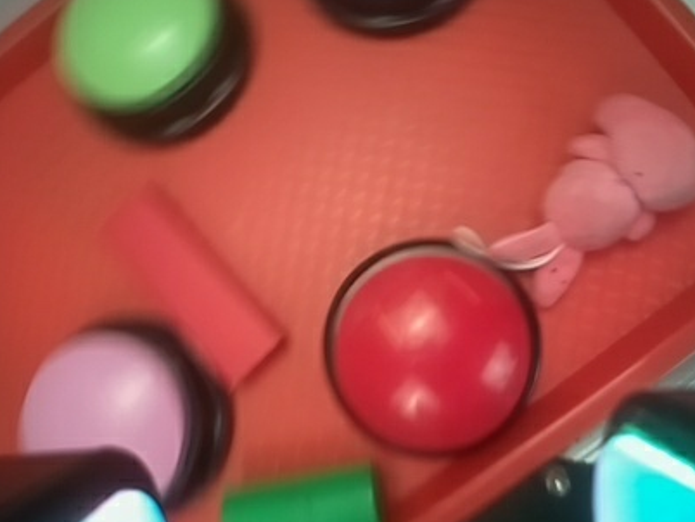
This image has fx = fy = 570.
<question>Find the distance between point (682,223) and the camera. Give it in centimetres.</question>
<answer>That's 23.3cm.</answer>
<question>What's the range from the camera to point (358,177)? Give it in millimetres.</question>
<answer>Maybe 258mm.</answer>
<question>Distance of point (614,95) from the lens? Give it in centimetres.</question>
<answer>24.6cm.</answer>
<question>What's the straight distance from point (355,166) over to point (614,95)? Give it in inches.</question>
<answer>My estimate is 4.7in.</answer>
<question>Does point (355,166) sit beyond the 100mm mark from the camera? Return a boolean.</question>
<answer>true</answer>
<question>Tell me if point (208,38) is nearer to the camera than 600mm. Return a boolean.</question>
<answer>true</answer>
